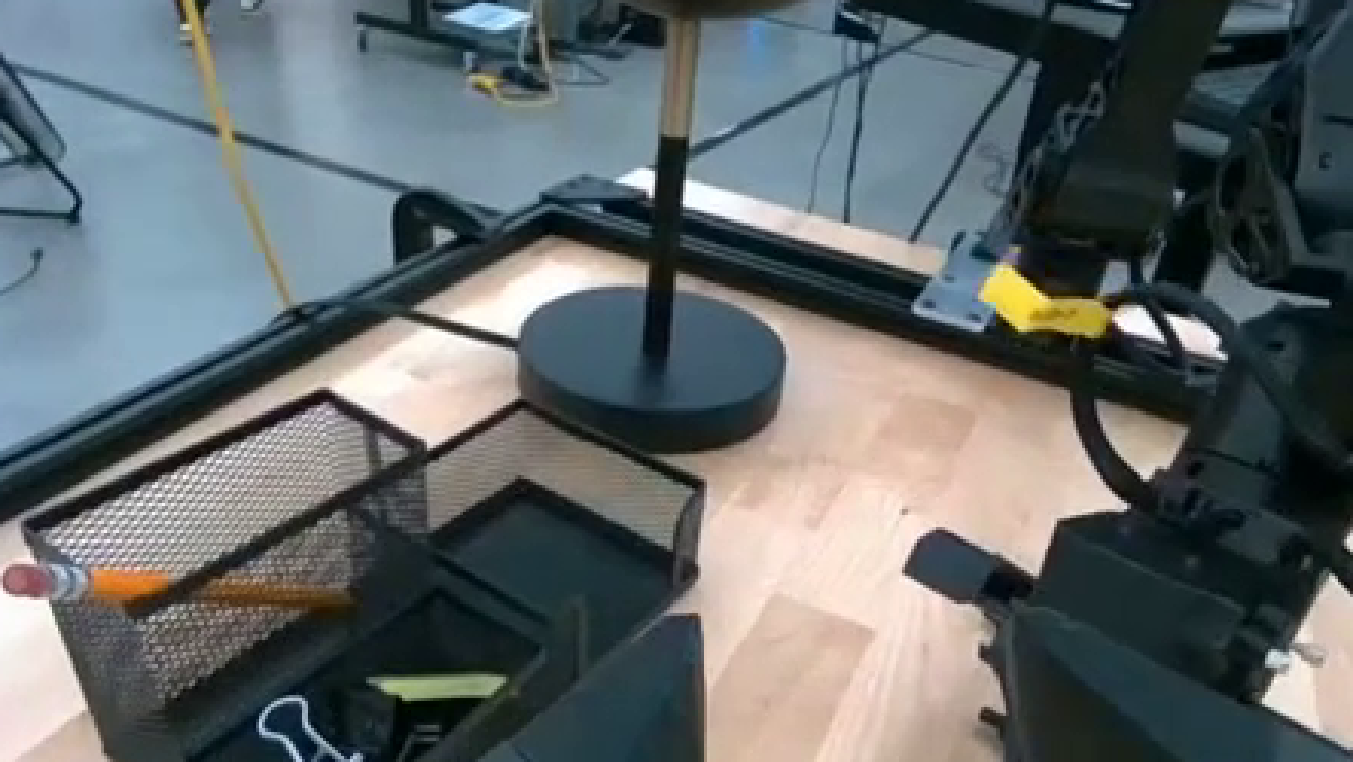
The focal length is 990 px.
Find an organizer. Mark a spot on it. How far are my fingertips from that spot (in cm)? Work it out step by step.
Where the fingertips would meet: at (852, 643), depth ≈ 11.0 cm
Organizer: at (498, 541), depth ≈ 44.4 cm
Ahead = object depth - fingertip depth = 44.4 - 11.0 = 33.4 cm
Right of the fingertips ≈ -12.8 cm
Down from the fingertips ≈ 1.3 cm
Total distance = √(ahead² + right² + down²) = √(33.4² + (-12.8)² + 1.3²) = 35.8 cm
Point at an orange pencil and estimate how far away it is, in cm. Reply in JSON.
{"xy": [31, 580], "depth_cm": 21.3}
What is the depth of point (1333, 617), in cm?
47.9
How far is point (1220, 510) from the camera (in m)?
0.300
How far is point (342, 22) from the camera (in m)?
4.636
